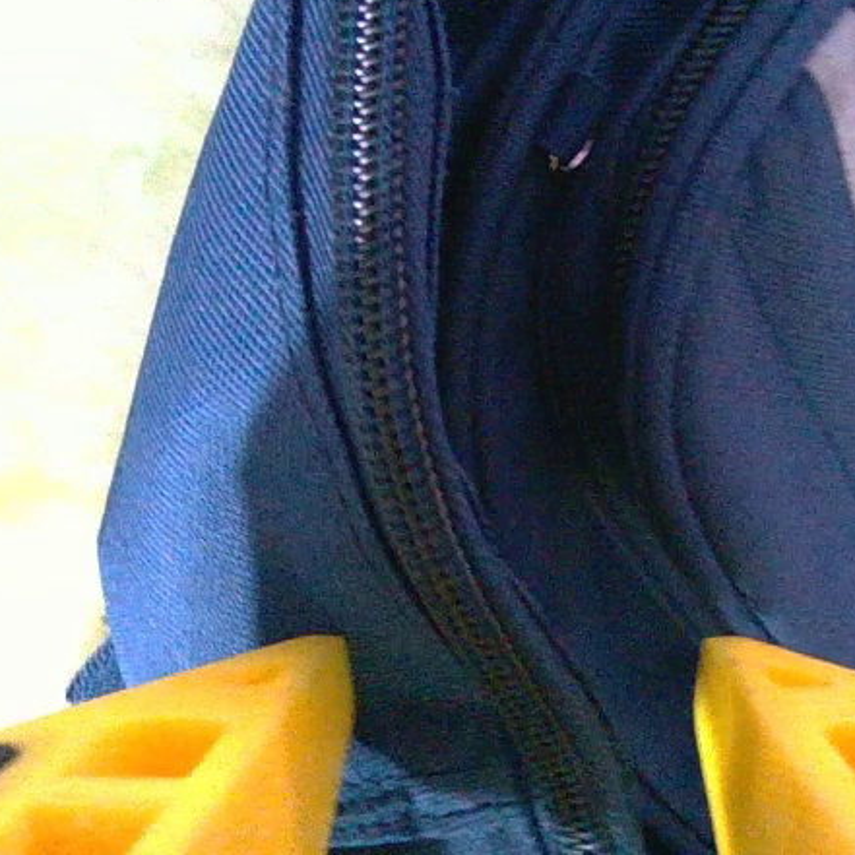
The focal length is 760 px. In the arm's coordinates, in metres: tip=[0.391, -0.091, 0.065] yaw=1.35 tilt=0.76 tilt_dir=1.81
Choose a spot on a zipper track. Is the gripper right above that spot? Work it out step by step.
Zipper track: pixel (402, 411)
Where the gripper would land: (522, 627)
Offset right in the picture ≈ -0.017 m
Offset up in the picture ≈ 0.031 m
Picture right, in the arm's axes = (cos(yaw), sin(yaw)) = (cos(1.35), sin(1.35)) = (0.219, 0.976)
Picture up, in the arm's axes = (-sin(yaw), cos(yaw)) = (-0.976, 0.219)
Move = offset right × picture right + offset up × picture up = -0.017 × (0.219, 0.976) + 0.031 × (-0.976, 0.219) = (-0.034, -0.010) m
Goal = tip + move = (0.391, -0.091) + (-0.034, -0.010) = (0.357, -0.101) m
Distance to move = √((-0.034)² + (-0.010)²) = 0.035 m
Lined up (within 0.02 m)? 0.035 ≥ 0.02, so no
